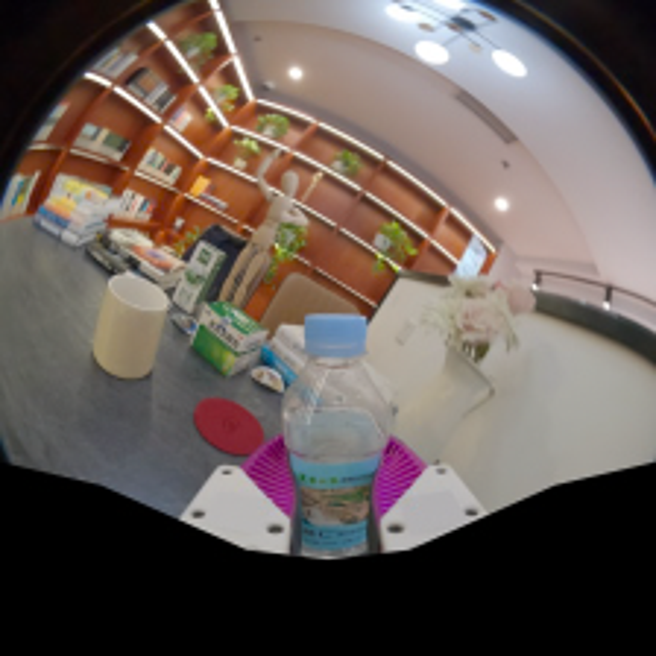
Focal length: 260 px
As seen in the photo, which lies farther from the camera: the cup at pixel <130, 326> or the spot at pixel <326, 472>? The cup at pixel <130, 326> is the more distant one.
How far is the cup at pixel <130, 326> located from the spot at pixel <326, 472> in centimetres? Approximately 22 cm.
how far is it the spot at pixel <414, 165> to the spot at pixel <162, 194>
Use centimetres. Close to 260 cm.
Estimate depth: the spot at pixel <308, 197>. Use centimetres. Its depth is about 228 cm.
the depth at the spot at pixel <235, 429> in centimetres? 26 cm or so.
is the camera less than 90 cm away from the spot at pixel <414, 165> nope
